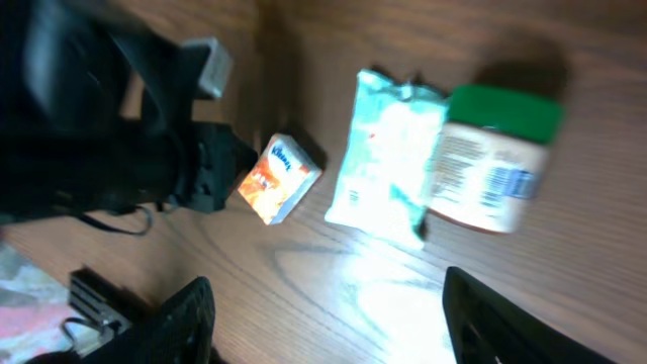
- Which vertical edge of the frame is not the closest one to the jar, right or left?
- Left.
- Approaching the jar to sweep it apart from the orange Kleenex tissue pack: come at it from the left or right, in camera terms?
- Left.
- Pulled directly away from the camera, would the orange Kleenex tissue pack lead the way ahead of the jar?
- Yes.
